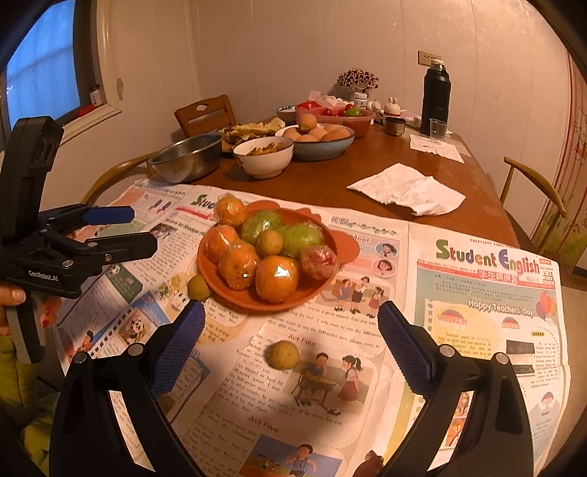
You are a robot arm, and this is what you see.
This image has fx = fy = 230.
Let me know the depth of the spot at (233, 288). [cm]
21.4 centimetres.
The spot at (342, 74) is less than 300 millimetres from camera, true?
No.
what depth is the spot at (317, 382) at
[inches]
5.8 inches.
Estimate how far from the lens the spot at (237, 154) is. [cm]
36.9 centimetres.
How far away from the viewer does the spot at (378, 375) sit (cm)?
14.3 centimetres.
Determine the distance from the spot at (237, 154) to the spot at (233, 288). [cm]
25.7 centimetres.
